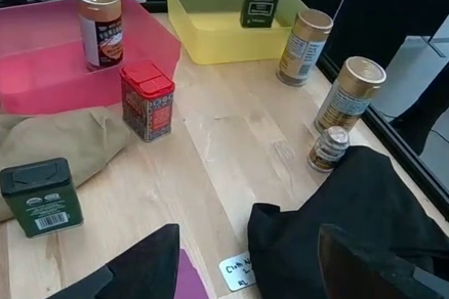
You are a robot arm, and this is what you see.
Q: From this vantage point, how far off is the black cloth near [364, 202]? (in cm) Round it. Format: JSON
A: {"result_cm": 40}
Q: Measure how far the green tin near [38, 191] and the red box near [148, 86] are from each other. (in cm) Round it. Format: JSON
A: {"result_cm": 18}
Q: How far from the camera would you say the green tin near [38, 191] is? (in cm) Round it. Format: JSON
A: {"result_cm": 30}
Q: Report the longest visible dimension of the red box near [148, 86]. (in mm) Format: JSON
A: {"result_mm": 102}
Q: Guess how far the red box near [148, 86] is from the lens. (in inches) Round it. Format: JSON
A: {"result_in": 16}
